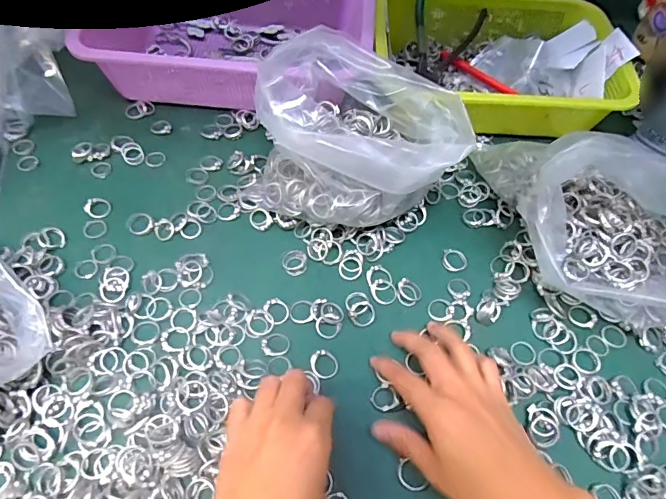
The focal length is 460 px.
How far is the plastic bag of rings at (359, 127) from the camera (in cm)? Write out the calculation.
Edges: (259, 120), (471, 121)
Actual span ≈ 18.1 cm
Span in pixels = √((471 − 259)² + (121 − 120)²) = 212 px
Depth = focal length × actual span / span in pixels = 460 × 18.1 / 212 = 39.3 cm
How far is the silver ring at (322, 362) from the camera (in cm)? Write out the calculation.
Edges: (324, 349), (324, 379)
Actual span ≈ 2.4 cm
Span in pixels = 379 − 349 = 30 px
Depth = focal length × actual span / span in pixels = 460 × 2.4 / 30 = 36.8 cm
